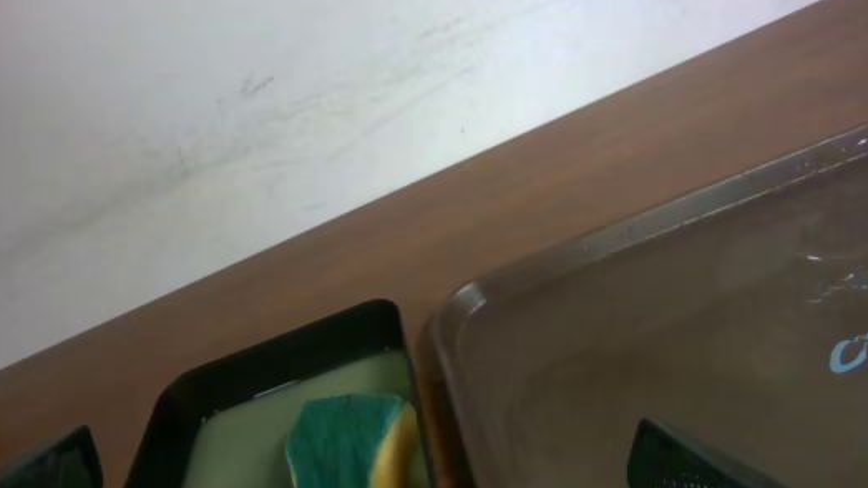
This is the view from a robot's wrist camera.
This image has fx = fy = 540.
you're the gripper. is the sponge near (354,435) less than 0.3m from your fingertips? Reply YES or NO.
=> YES
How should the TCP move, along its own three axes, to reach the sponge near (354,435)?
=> left 0.007m / down 0.141m / forward 0.149m
